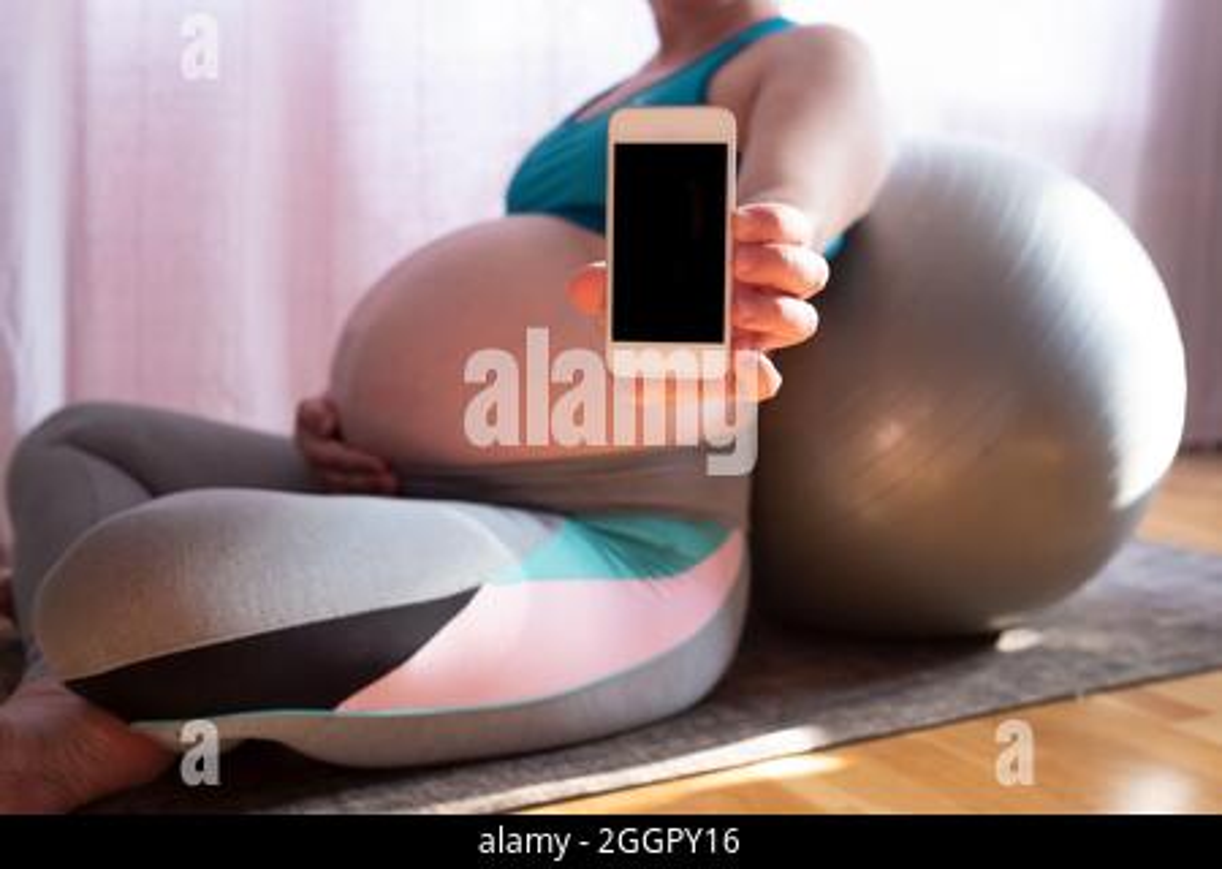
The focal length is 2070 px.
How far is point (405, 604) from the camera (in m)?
1.232
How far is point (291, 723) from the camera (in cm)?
122.2
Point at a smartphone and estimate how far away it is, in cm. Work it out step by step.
Position in the image: (669, 240)
Opposite edges: (666, 376), (672, 109)
Apparent size = √((672 − 666)² + (376 − 109)²) = 267 px
True size ≈ 12.3 cm
Distance = focal length × true size / apparent size = 2070 × 12.3 / 267 = 95.4 cm
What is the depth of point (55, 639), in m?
1.201
